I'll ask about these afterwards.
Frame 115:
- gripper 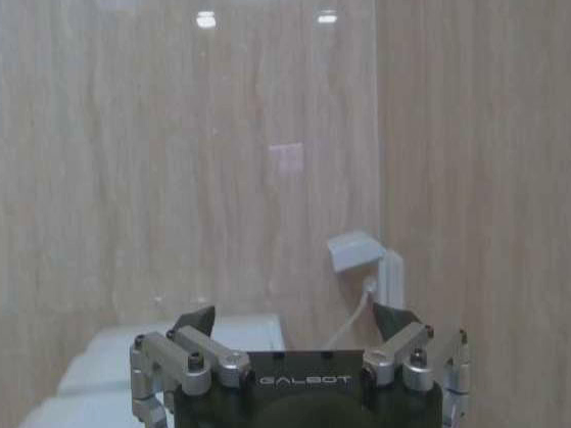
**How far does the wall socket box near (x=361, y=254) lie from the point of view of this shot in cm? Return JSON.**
{"estimate_cm": 69.9}

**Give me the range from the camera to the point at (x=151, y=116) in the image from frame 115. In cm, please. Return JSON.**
{"estimate_cm": 75.0}

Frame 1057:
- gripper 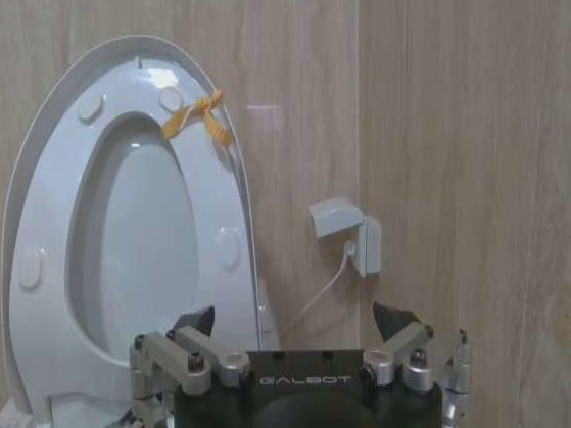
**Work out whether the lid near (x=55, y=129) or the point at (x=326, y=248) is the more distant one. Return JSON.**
{"estimate": "point at (x=326, y=248)"}

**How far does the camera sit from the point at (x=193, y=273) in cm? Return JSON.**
{"estimate_cm": 56.8}

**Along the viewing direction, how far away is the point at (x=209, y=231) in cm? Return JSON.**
{"estimate_cm": 51.0}

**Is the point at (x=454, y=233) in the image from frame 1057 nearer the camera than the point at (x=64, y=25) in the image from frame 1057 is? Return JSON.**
{"estimate": true}

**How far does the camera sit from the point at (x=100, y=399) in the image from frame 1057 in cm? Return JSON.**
{"estimate_cm": 52.9}

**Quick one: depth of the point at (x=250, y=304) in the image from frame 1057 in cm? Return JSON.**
{"estimate_cm": 50.0}

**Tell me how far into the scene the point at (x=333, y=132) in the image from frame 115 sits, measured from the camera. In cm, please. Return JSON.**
{"estimate_cm": 78.2}

